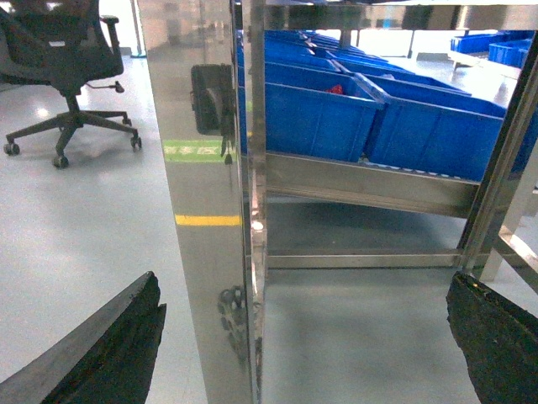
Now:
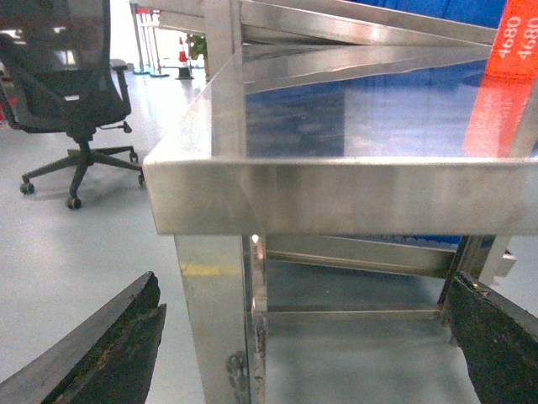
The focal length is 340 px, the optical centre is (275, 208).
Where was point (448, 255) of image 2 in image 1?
[471, 189]
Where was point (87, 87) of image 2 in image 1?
[73, 34]
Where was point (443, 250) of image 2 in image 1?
[465, 182]
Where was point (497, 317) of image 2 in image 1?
on the gripper
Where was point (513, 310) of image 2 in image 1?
on the gripper
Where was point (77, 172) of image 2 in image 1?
[65, 130]
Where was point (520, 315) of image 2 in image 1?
on the gripper
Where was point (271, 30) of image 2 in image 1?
out of view
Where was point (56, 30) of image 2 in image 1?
out of view
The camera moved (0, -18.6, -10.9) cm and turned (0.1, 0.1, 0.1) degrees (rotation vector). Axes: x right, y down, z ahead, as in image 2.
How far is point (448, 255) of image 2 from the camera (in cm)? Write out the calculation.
Same point in image 1: (471, 189)
Lens distortion: small
With the camera's turn undone = (471, 189) rotated by (-0.1, -0.1, -0.1) degrees = (470, 189)
Disparity in y = 189 - 255 = -66 px
Pixels from centre = 189 - 208 = -19 px
Depth = (focal length * move down - pixels from centre * move ahead) / disparity = (340 * (-18.6) - (-19) * (-10.9)) / (-66) = (-6324 - 207.1) / (-66) = -6531.1 / (-66) = 99.0 cm
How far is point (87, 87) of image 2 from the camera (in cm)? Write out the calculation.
Same point in image 1: (73, 34)
Lens distortion: small
With the camera's turn undone = (73, 34) rotated by (-0.1, -0.1, -0.1) degrees = (72, 35)
Disparity in y = 35 - 87 = -52 px
Pixels from centre = 35 - 208 = -173 px
Depth = (focal length * move down - pixels from centre * move ahead) / disparity = (340 * (-18.6) - (-173) * (-10.9)) / (-52) = (-6324 - 1885.7) / (-52) = -8209.7 / (-52) = 157.9 cm
